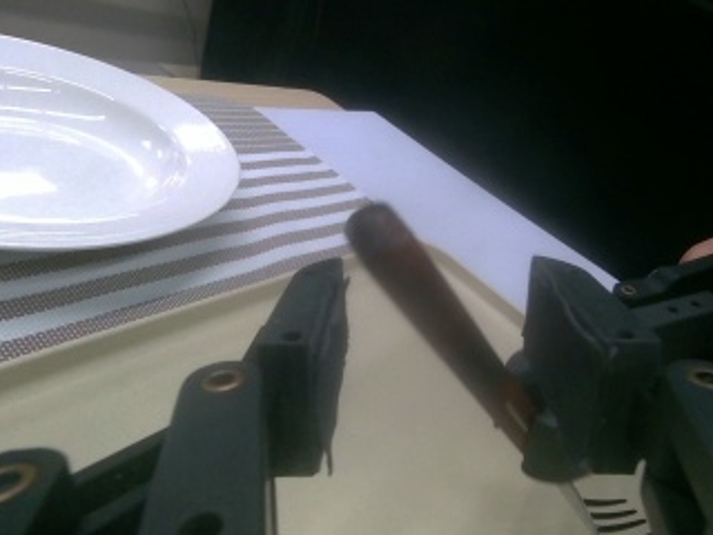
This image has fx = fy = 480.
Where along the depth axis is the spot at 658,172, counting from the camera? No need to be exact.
It's 34 inches away.
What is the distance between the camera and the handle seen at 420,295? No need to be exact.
Approximately 4 inches.
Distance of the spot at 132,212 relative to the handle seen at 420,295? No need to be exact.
It's about 9 inches.
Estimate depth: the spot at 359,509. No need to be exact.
7 inches, roughly.
